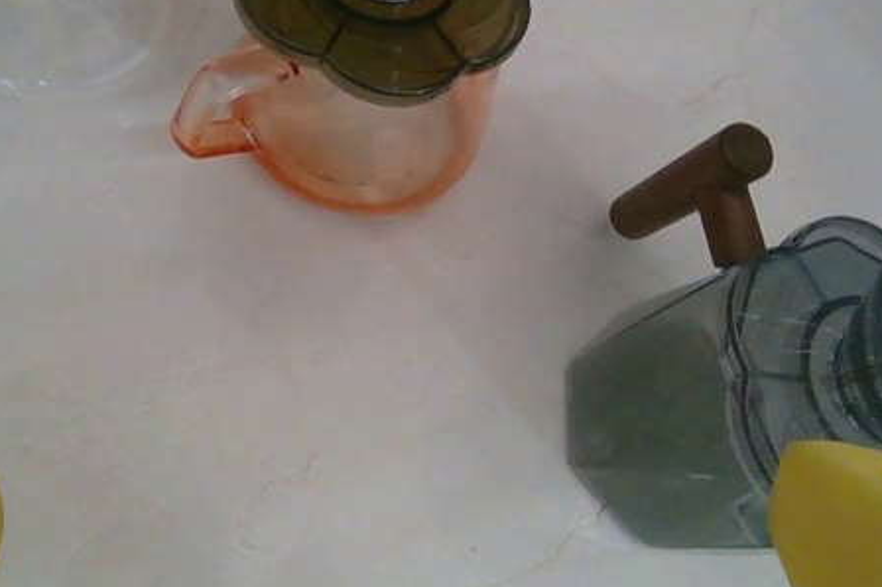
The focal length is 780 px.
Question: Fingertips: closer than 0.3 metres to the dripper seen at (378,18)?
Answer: Yes.

